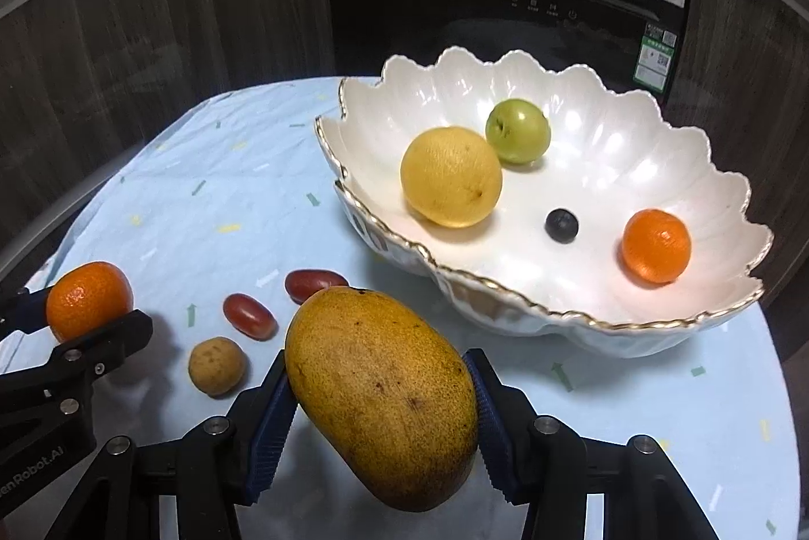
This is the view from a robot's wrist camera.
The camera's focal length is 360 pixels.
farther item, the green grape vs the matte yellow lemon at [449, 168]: green grape
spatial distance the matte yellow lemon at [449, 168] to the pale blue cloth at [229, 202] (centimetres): 15.8
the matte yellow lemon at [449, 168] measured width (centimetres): 5.4
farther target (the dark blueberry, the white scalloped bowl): white scalloped bowl
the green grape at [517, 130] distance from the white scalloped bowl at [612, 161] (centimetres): 10.0
